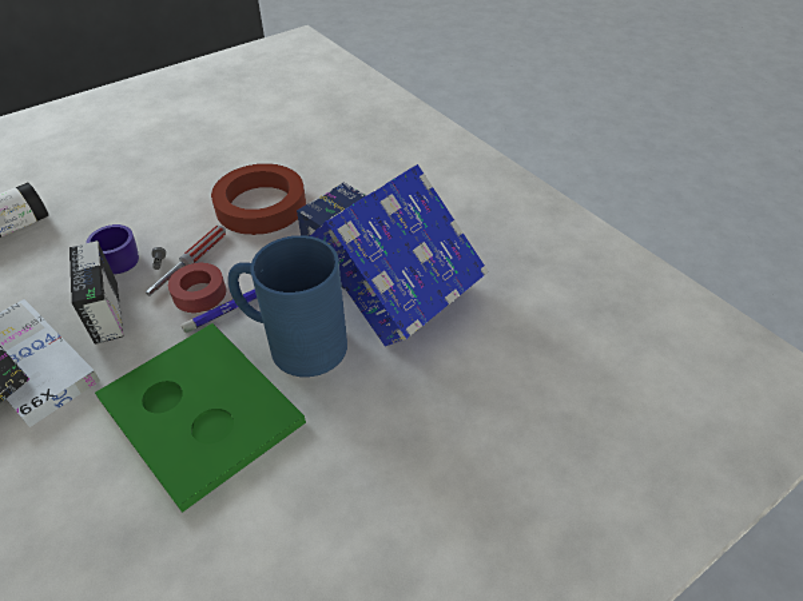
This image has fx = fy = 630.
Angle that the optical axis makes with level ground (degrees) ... 46
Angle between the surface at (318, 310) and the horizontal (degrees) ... 90
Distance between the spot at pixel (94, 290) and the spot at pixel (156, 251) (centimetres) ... 12.0
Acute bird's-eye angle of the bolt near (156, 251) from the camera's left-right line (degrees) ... 81
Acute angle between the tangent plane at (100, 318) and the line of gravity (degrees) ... 0
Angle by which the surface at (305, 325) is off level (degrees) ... 90
